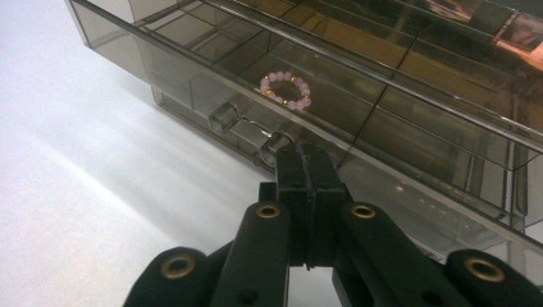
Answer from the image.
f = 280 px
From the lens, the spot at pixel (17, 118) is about 21 centimeters away.
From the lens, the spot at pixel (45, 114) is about 21 centimeters away.
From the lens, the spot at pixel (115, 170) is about 19 centimeters away.
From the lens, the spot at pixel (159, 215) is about 18 centimeters away.
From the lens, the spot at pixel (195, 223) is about 18 centimeters away.
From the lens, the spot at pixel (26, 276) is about 15 centimeters away.
